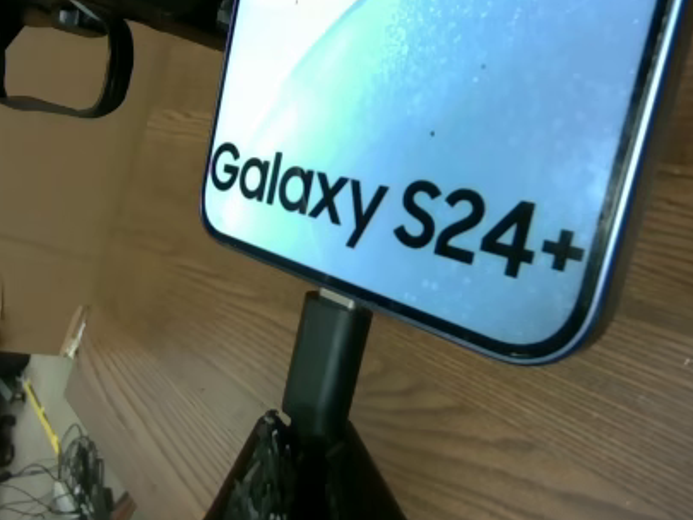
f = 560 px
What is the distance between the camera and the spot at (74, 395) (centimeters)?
75.5 centimeters
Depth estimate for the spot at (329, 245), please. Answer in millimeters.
84 millimeters
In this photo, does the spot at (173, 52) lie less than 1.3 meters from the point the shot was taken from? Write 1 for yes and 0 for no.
1
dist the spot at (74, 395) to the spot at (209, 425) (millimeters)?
343 millimeters
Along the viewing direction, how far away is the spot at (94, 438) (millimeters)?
687 millimeters
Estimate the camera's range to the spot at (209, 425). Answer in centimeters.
52.1 centimeters
